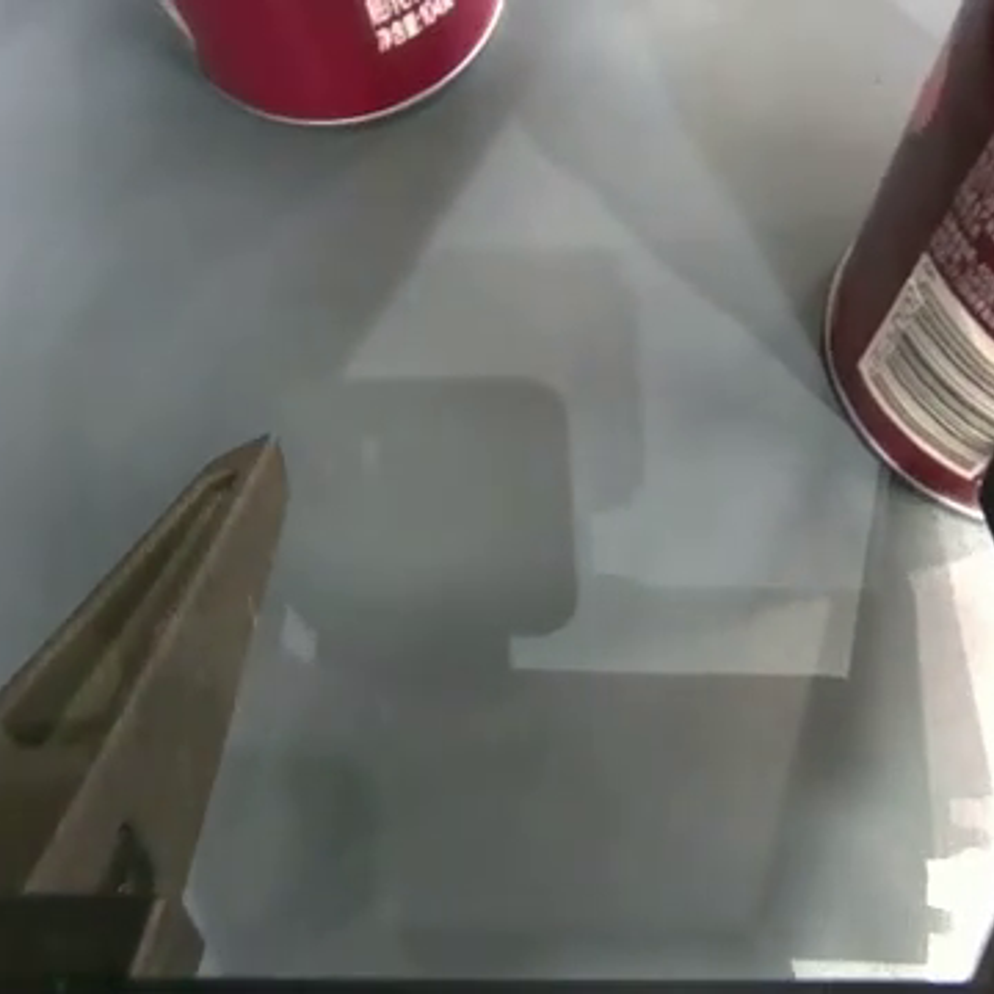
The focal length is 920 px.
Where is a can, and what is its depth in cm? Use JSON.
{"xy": [313, 59], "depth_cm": 17.6}
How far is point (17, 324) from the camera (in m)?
0.19
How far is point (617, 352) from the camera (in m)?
0.17
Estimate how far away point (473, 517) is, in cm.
16.5
